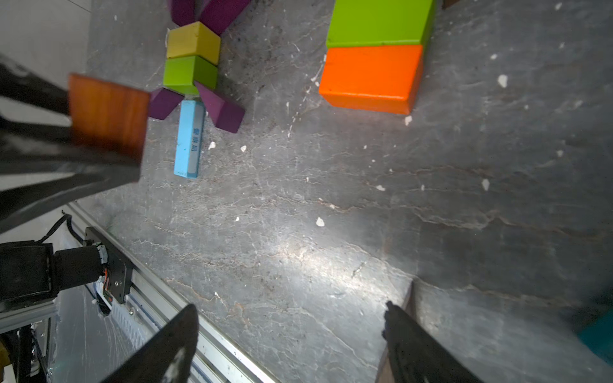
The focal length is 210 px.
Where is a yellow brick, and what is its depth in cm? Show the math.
Pixel: (192, 40)
Edges: (167, 37), (220, 45)
Size in pixels = √((220 - 167)² + (45 - 37)²) = 54 px
Actual size ≈ 6.4 cm
Distance from the camera = focal length × actual size / size in pixels = 210 × 6.4 / 54 = 24.9 cm
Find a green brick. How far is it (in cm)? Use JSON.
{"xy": [188, 69], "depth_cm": 23.2}
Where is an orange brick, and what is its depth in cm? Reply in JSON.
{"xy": [371, 77], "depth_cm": 13.4}
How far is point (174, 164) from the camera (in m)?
0.30
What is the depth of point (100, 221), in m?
0.44
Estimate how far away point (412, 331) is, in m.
0.07
